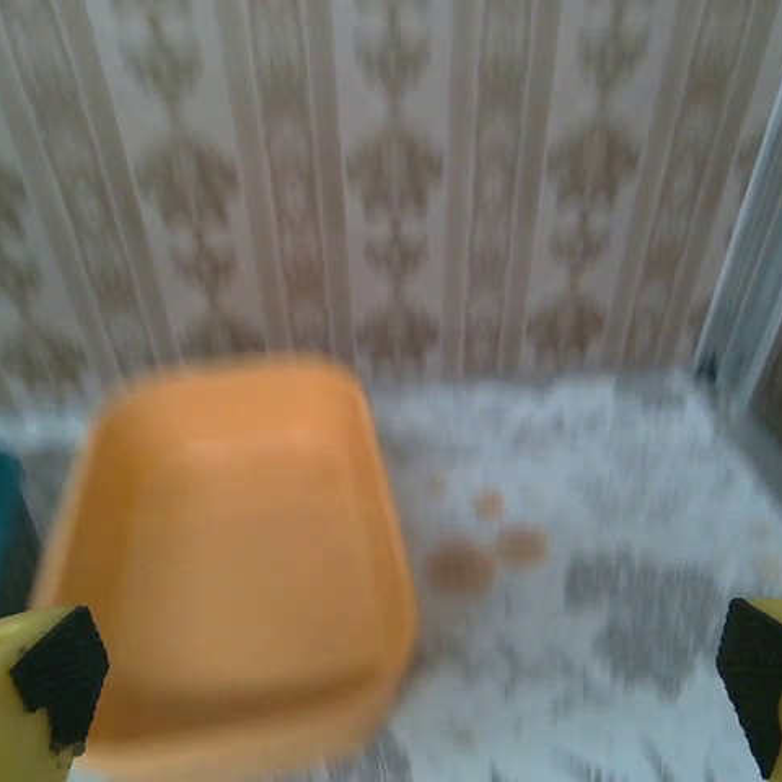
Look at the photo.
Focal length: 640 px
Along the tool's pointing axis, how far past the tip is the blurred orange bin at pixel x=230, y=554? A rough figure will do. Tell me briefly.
Around 23 centimeters forward.

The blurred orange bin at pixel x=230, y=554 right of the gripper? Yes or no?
No

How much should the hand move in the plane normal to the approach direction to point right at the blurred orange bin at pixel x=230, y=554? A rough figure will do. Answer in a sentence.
You'd move 10 centimeters left and 17 centimeters down.

